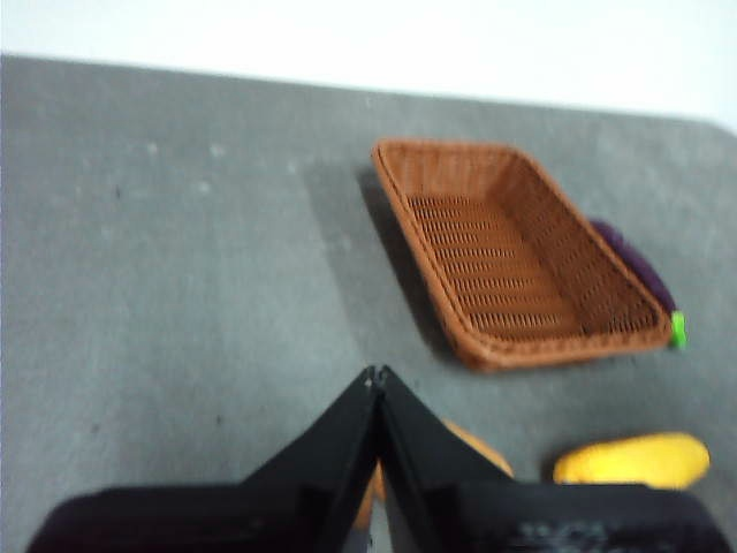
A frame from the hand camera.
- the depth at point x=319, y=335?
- 41.8 cm
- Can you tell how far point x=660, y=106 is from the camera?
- 97.3 cm
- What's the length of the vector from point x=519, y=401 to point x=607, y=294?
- 14.3 cm
